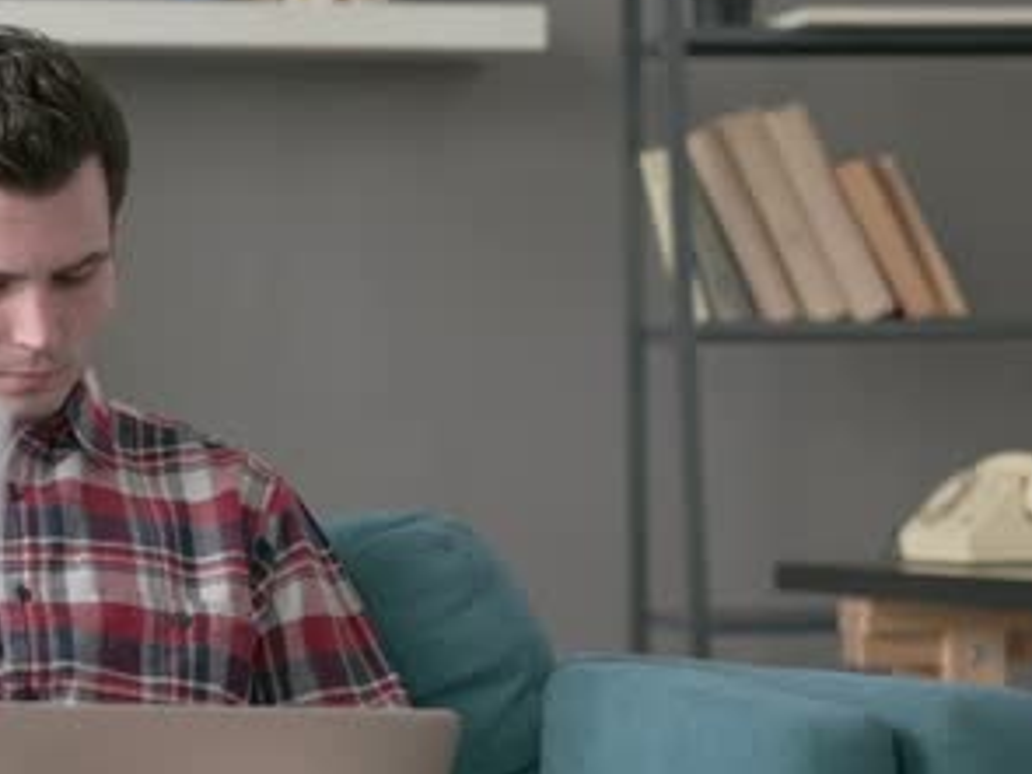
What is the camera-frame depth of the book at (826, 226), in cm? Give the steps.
Edge pixels: (780, 106), (877, 320)
Real size across the line of sight ≈ 29.6 cm
Apparent size = √((877 − 780)² + (320 − 106)²) = 235 px
Focal length ≈ 3010 px
Depth = focal length × real size / apparent size = 3010 × 29.6 / 235 = 379.1 cm
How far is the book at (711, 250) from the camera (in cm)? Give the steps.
Edge pixels: (645, 149), (722, 321)
Real size across the line of sight ≈ 24.1 cm
Apparent size = √((722 − 645)² + (321 − 149)²) = 188 px
Depth = focal length × real size / apparent size = 3010 × 24.1 / 188 = 385.9 cm
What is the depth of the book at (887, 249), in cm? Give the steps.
Edge pixels: (847, 159), (928, 319)
Real size across the line of sight ≈ 22.8 cm
Apparent size = √((928 − 847)² + (319 − 159)²) = 179 px
Depth = focal length × real size / apparent size = 3010 × 22.8 / 179 = 383.4 cm
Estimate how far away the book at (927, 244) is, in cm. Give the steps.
Edge pixels: (882, 153), (960, 317)
Real size across the line of sight ≈ 23.1 cm
Apparent size = √((960 − 882)² + (317 − 153)²) = 182 px
Depth = focal length × real size / apparent size = 3010 × 23.1 / 182 = 382.0 cm
